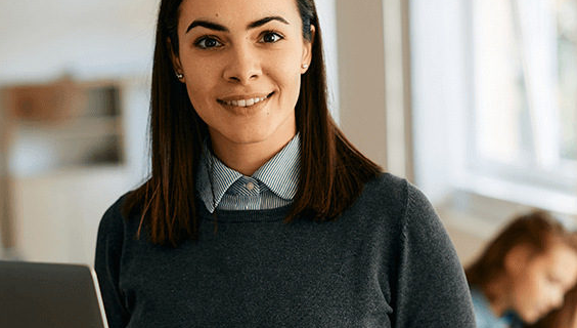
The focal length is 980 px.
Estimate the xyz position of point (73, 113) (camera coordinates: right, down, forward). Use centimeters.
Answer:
(-154, -36, 708)

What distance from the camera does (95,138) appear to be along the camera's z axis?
7108 millimetres

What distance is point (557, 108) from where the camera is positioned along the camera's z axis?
4.74 m

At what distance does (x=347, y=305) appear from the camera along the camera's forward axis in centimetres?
104

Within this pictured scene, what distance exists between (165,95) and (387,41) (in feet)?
9.01

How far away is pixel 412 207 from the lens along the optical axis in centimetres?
105

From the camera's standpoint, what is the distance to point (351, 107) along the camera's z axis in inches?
107

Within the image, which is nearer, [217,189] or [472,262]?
[217,189]

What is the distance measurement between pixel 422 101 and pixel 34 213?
3133 mm

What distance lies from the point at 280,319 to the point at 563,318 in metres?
1.79

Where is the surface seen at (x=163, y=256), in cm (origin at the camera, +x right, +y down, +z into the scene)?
(-14, 10, 108)

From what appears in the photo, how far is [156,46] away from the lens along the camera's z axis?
3.66 feet

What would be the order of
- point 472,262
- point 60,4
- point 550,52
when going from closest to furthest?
1. point 472,262
2. point 550,52
3. point 60,4

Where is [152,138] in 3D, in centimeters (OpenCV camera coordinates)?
(-16, -3, 115)

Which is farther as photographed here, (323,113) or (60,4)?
(60,4)

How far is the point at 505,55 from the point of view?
200 inches

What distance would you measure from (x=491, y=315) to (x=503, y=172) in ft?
8.26

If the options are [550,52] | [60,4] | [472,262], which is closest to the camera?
[472,262]

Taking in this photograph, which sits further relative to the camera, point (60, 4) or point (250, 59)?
point (60, 4)

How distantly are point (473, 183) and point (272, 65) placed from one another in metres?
4.02

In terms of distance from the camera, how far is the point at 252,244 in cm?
107

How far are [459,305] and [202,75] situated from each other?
14.5 inches

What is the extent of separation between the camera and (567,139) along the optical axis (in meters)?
4.63
